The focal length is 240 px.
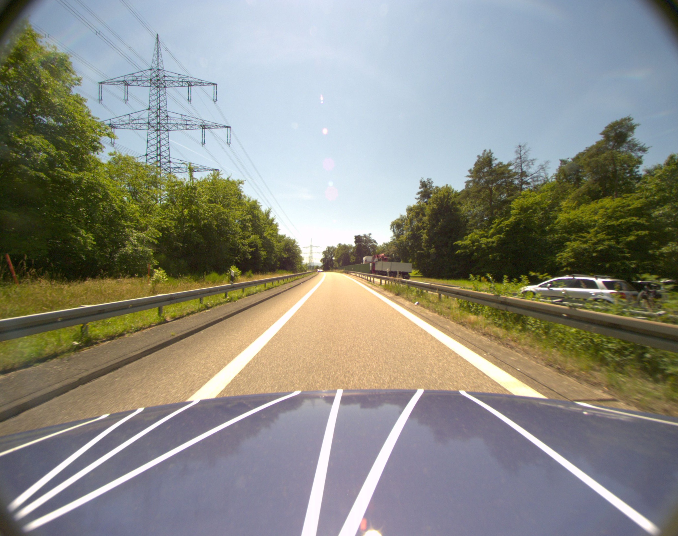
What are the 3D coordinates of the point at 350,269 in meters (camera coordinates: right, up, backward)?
(2.14, 0.16, -50.76)

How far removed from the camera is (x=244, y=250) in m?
27.8

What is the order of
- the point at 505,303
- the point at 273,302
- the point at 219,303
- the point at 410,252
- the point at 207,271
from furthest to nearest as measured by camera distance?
1. the point at 410,252
2. the point at 207,271
3. the point at 273,302
4. the point at 219,303
5. the point at 505,303

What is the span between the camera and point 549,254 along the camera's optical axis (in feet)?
84.0

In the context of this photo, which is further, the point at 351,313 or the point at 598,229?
the point at 598,229

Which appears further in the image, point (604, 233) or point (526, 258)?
point (526, 258)

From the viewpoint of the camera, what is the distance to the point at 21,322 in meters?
5.69

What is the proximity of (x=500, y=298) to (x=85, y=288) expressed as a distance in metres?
14.7

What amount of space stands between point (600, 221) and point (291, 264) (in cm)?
4892

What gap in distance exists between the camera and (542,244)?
25955mm

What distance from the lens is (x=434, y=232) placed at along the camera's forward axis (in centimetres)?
3674

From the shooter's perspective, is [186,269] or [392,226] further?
[392,226]

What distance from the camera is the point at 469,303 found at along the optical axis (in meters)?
6.27

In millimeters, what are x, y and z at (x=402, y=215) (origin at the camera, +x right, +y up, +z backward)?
(12581, 11151, -47983)

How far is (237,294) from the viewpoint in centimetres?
1291

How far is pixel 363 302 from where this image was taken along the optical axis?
10880 millimetres

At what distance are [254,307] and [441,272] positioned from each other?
3563 cm

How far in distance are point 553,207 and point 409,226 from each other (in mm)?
19858

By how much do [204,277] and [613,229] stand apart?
120 ft

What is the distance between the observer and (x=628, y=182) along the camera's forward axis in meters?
26.9

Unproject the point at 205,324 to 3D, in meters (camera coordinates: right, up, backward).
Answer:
(-3.86, -1.55, -6.84)

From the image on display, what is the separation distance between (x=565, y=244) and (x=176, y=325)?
34.3 meters

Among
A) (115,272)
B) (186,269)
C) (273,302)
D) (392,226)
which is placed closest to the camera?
(273,302)
